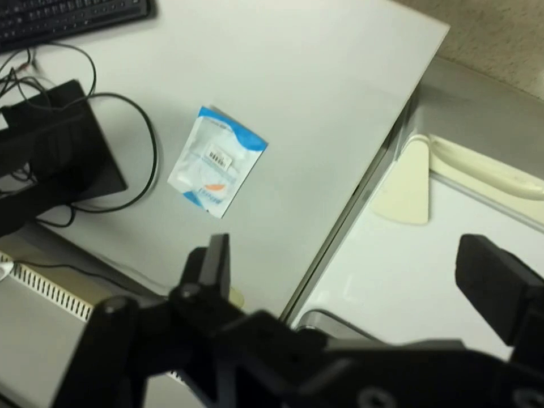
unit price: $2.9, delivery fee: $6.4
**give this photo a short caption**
a small packet on a desk

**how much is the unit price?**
the unit price is $2.9.

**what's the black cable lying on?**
the black cable is lying on the pale desk top.

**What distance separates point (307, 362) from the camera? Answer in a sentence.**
The camera is 8.3 centimetres from point (307, 362).

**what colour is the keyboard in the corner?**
black

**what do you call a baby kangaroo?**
a baby kangaroo is called a joey.

